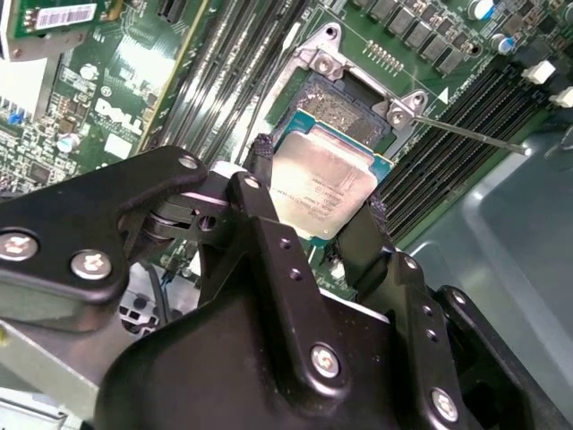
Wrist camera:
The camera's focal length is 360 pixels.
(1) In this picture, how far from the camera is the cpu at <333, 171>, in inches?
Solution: 5.5 in.
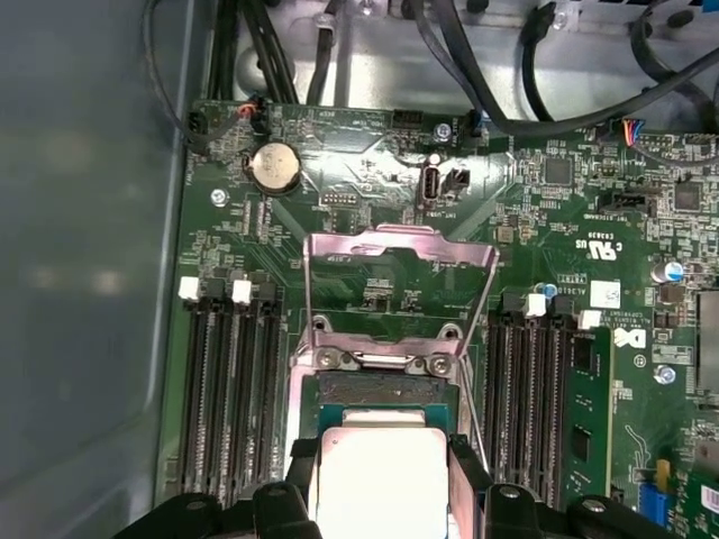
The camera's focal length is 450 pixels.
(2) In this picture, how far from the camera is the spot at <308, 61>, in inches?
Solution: 8.4 in.
